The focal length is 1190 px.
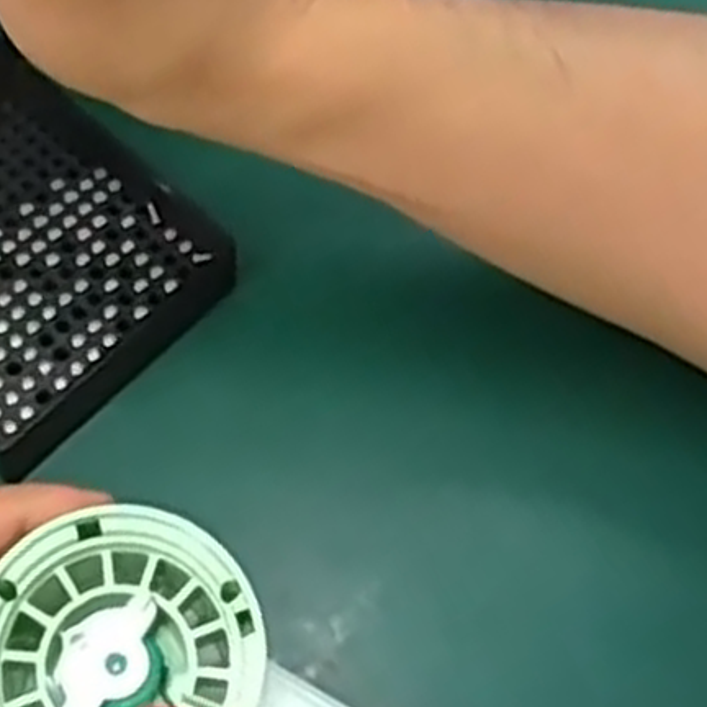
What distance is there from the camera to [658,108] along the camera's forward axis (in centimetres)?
26.4

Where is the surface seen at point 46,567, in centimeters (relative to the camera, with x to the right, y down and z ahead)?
(-6.7, 4.6, 26.0)

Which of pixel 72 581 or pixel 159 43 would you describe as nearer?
pixel 159 43

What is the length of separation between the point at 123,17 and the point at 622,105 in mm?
112

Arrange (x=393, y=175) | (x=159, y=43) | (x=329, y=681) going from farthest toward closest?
(x=329, y=681), (x=393, y=175), (x=159, y=43)

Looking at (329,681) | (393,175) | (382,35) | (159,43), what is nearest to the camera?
(159,43)

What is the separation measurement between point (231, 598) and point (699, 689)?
0.450ft

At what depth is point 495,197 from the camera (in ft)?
0.92

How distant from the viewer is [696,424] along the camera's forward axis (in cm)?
33.2

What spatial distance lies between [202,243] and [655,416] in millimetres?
134

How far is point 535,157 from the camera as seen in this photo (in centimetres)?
27.1

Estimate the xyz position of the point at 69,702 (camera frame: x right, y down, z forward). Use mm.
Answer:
(-60, 73, 254)

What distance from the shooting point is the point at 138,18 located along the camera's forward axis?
21.9 centimetres

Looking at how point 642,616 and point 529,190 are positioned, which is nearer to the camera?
point 529,190

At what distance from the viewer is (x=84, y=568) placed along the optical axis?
0.878ft

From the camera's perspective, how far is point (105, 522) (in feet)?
0.86

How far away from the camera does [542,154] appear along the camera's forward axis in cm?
27.0

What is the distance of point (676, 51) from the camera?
10.60 inches

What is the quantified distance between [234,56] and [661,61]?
97 mm

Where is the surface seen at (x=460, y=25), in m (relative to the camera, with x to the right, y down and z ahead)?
(0.023, -0.070, 0.252)

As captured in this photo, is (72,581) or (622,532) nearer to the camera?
(72,581)

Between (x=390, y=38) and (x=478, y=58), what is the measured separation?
0.064ft
